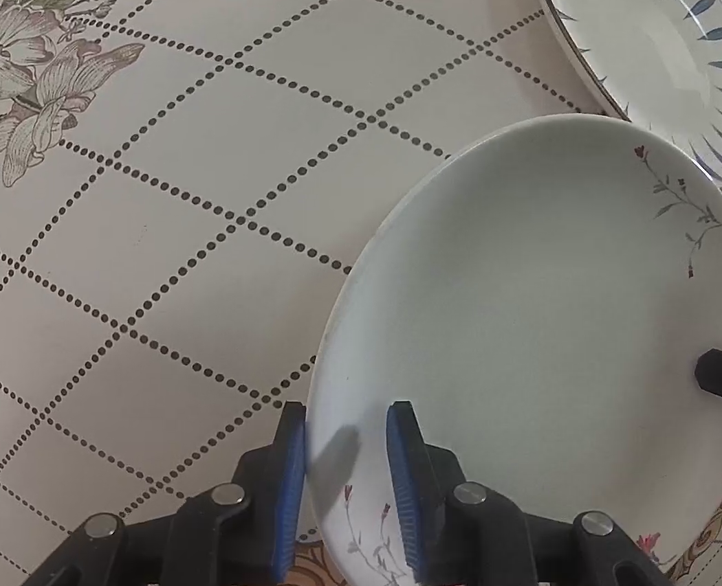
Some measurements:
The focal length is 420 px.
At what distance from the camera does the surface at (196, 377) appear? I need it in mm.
150 mm

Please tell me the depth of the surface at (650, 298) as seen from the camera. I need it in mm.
147 mm

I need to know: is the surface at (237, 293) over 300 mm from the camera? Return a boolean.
false

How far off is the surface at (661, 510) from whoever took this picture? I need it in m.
0.140 m

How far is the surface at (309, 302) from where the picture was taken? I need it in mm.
154 mm

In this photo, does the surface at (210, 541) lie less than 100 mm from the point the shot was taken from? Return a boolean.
true

